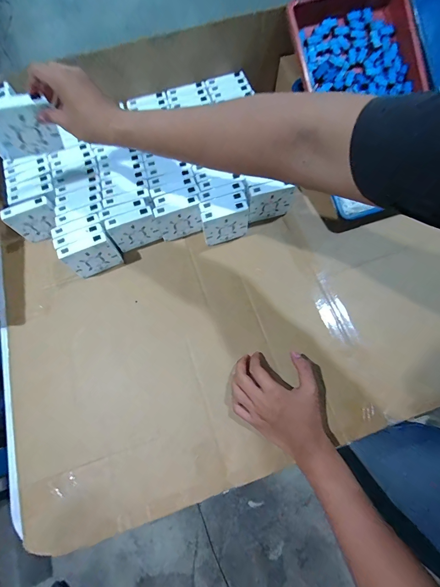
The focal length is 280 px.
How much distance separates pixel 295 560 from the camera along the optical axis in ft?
3.14

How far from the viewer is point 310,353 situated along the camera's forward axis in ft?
1.64

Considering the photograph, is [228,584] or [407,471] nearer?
[407,471]

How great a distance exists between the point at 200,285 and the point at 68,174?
32.9 centimetres

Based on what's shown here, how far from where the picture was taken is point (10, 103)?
395 millimetres

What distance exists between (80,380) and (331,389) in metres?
0.45

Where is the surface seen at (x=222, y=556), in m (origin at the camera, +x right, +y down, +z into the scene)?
(0.007, 0.913, 0.974)

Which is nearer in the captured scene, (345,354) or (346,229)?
(345,354)

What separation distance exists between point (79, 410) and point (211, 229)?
40.0 cm

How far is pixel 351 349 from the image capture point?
0.50 metres

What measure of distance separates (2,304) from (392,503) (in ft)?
2.50

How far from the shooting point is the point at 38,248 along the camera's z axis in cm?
57.3

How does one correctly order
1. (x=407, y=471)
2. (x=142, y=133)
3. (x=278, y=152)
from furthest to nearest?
1. (x=407, y=471)
2. (x=142, y=133)
3. (x=278, y=152)

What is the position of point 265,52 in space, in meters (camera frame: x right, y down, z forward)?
(0.092, -0.493, 0.573)

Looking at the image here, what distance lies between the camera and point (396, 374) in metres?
0.48

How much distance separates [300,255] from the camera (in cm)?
55.8

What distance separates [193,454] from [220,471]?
48 mm

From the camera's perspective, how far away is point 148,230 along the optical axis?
0.54 meters

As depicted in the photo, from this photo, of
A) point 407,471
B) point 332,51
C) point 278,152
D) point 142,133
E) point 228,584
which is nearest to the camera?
point 278,152

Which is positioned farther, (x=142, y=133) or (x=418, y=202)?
(x=142, y=133)

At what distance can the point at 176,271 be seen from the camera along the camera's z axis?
1.811 ft

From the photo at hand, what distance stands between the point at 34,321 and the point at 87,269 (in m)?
0.14

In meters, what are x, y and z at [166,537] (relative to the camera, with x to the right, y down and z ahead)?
(-0.192, 0.870, 1.001)
